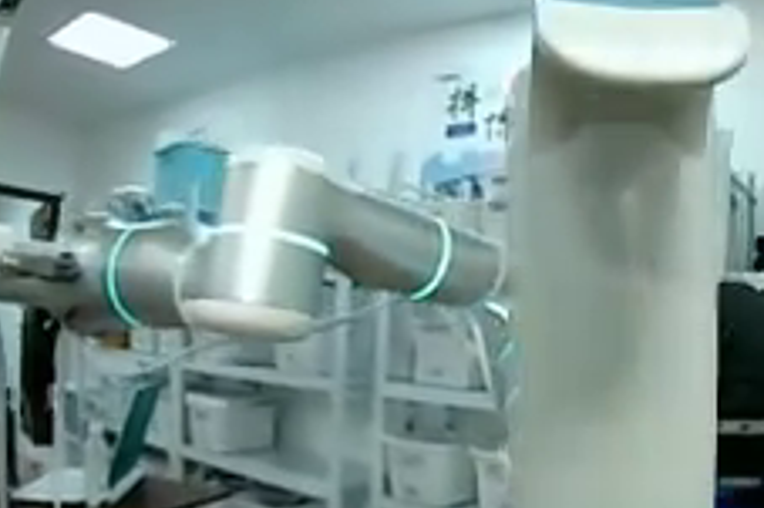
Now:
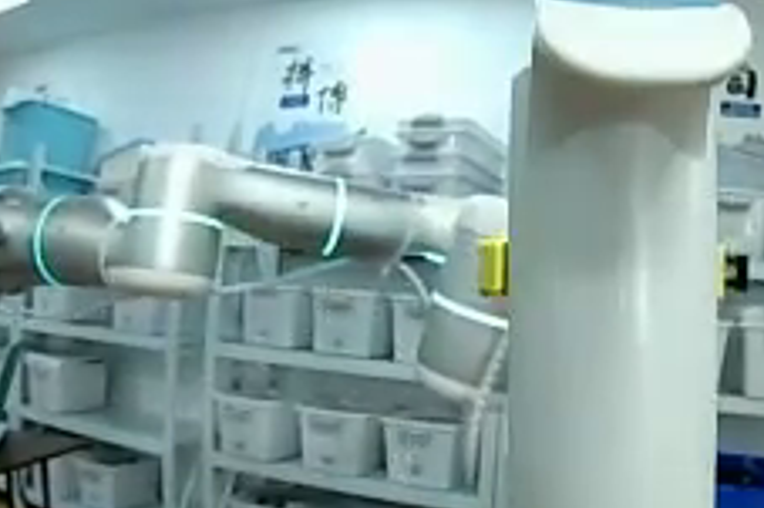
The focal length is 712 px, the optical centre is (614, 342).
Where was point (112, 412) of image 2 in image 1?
[279, 454]
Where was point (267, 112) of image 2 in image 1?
[433, 143]
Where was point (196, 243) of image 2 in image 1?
[291, 269]
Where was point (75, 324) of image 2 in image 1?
[237, 365]
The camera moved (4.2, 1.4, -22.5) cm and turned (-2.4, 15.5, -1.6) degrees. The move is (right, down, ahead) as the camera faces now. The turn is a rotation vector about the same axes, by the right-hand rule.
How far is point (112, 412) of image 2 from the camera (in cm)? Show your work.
Same point in image 1: (279, 454)
Lens distortion: too large to triangulate
Depth by eye ≈ 280.6 cm
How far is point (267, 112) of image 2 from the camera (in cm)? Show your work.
Same point in image 1: (433, 143)
Lens distortion: too large to triangulate
Depth by eye ≈ 290.9 cm
